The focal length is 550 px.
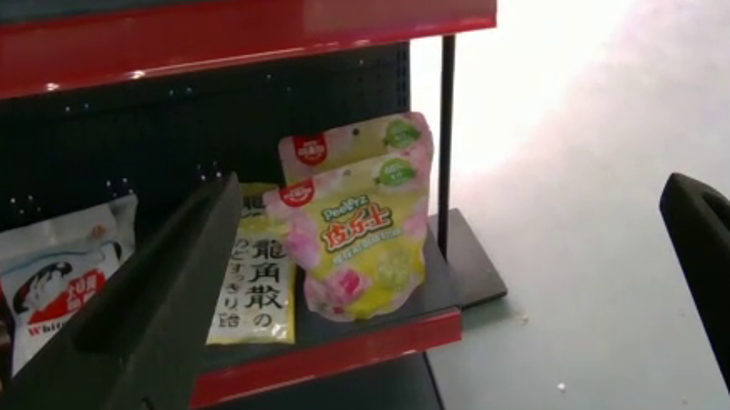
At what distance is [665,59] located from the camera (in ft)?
7.274

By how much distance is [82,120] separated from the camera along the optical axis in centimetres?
77.0

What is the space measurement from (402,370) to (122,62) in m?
0.869

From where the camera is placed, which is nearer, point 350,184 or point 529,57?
point 350,184

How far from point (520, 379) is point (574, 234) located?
516 millimetres

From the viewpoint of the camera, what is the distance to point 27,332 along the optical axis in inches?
26.07

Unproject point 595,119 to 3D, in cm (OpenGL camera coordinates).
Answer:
(85.2, 31.6, -197.0)

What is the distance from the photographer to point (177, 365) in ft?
0.303

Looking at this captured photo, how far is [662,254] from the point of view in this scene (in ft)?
5.019

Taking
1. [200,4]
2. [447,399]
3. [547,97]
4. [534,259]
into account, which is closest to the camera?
[200,4]

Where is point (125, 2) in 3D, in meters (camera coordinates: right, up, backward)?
(-0.148, 0.126, -0.354)

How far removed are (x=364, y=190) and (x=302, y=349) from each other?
214 millimetres

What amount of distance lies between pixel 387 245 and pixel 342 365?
16.7 cm

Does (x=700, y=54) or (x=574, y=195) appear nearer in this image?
(x=574, y=195)

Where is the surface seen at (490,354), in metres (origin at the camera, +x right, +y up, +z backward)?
(0.313, -0.371, -1.338)

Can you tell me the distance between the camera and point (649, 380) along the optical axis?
1.279 metres

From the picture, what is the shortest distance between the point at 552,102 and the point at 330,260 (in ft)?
5.459

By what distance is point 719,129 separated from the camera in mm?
1918

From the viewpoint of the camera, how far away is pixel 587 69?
2188 millimetres

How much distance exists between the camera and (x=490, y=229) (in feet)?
5.319

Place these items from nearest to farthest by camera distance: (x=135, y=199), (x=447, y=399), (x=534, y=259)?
(x=135, y=199)
(x=447, y=399)
(x=534, y=259)

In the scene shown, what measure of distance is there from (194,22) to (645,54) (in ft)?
7.727

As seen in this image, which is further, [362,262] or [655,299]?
[655,299]
